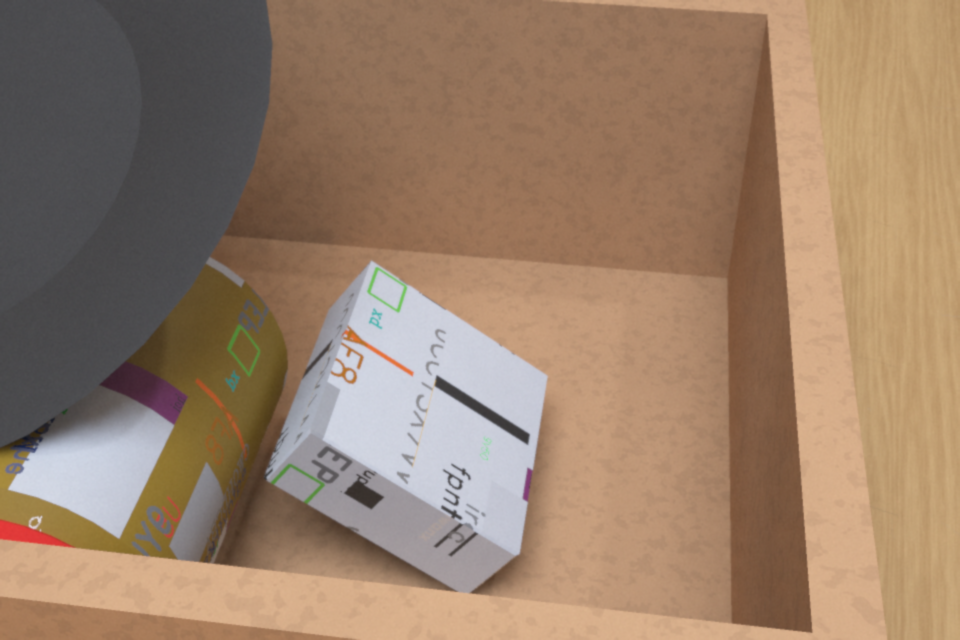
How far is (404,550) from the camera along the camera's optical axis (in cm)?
38.4

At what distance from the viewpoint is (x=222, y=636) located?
24.4 centimetres

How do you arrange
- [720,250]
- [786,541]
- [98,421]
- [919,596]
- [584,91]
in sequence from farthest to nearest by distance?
1. [720,250]
2. [584,91]
3. [919,596]
4. [98,421]
5. [786,541]

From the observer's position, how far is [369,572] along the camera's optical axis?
40.1cm

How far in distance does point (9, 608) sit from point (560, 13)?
0.297m

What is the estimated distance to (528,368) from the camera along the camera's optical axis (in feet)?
1.435

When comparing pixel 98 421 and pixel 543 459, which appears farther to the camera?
pixel 543 459

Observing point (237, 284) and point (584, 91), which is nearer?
point (237, 284)

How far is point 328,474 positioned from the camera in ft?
1.206

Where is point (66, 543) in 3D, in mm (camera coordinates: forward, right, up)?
(312, -102, -55)

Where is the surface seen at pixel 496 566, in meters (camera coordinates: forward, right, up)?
(0.382, 0.005, -0.074)

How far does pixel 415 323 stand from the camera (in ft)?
1.362

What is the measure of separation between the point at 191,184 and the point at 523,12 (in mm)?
175

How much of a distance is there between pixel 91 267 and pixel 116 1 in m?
0.088

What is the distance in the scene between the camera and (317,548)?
16.11 inches

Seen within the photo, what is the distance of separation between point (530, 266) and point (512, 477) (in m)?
0.151

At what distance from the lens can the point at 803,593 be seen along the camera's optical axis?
0.255 metres
